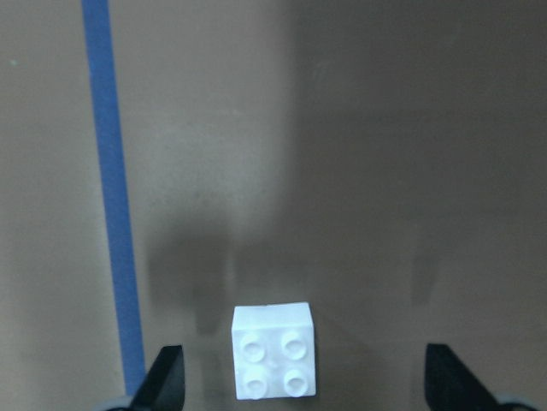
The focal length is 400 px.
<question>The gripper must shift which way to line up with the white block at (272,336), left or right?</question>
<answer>left</answer>
